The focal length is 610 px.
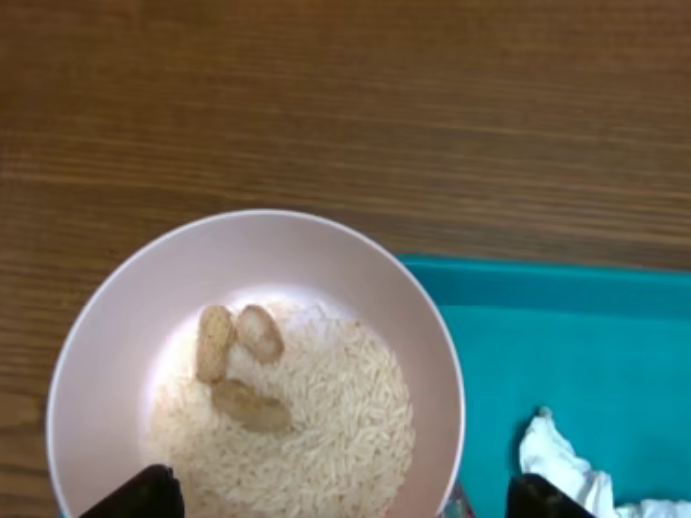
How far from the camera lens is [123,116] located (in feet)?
0.862

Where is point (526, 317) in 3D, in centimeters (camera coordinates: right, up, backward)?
(6.8, -2.2, -22.7)

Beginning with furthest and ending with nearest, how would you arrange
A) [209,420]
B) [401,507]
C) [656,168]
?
[656,168] > [209,420] > [401,507]

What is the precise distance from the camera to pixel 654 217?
0.245 m

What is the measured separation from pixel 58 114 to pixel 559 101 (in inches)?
8.54

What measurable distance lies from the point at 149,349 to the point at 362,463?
82 millimetres

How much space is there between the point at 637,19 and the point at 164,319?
0.244 meters

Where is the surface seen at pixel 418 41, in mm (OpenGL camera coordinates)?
(33, 97, -275)

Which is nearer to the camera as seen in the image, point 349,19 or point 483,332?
point 483,332

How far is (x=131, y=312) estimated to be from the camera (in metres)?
0.194

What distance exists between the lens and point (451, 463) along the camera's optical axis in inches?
6.49

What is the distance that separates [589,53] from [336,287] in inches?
6.37

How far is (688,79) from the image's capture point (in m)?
0.267

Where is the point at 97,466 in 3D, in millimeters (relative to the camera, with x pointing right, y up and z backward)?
(-75, -63, -181)

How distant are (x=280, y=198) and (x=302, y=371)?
75mm

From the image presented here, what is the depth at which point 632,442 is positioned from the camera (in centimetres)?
21.1

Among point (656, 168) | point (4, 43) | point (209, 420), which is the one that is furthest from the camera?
point (4, 43)

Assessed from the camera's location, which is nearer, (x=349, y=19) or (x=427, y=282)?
(x=427, y=282)

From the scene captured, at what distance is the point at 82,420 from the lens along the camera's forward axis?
181mm

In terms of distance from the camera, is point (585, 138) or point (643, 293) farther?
point (585, 138)

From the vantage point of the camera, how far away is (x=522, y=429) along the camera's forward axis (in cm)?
21.4

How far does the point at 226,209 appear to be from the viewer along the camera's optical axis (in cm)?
24.8

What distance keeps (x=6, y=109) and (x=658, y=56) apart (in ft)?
0.944
